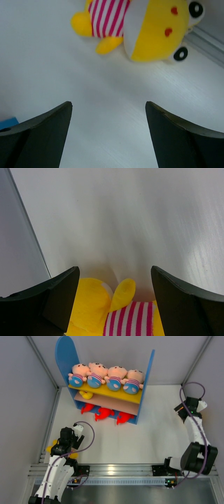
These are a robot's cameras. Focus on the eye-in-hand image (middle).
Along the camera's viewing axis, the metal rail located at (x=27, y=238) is 36 cm out.
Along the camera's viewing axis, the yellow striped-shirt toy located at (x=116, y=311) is 18 cm out.
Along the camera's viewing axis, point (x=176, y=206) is 18 cm out.
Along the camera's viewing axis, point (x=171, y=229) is 18 cm out.
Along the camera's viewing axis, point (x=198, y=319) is 6 cm out.
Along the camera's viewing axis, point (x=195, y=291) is 8 cm out.
